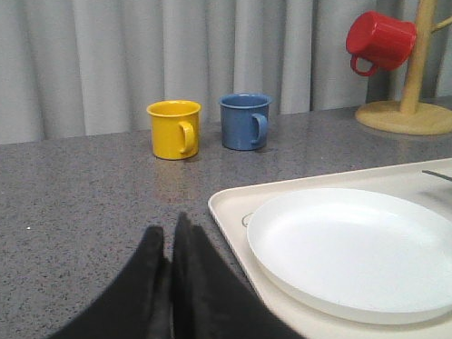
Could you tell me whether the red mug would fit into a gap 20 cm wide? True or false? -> True.
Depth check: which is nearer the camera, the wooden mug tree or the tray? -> Of the tray and the wooden mug tree, the one nearer the lens is the tray.
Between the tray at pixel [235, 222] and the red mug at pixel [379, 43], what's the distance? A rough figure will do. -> Measured point to point, the tray and the red mug are 39 cm apart.
